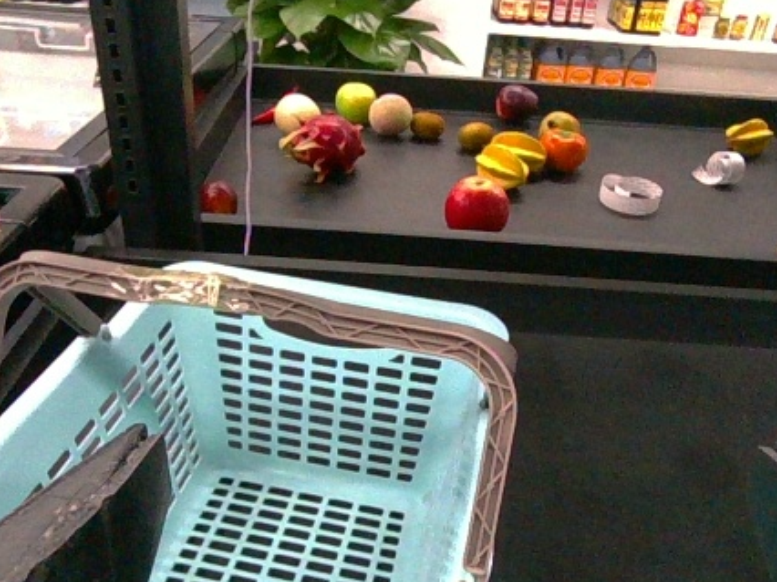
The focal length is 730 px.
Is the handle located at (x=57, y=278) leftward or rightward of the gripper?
Hmm, left.

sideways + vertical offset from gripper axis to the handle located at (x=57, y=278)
Shift 7.1 inches to the left and 3.9 inches down.

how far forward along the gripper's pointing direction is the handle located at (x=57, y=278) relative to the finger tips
Roughly 10.2 inches.

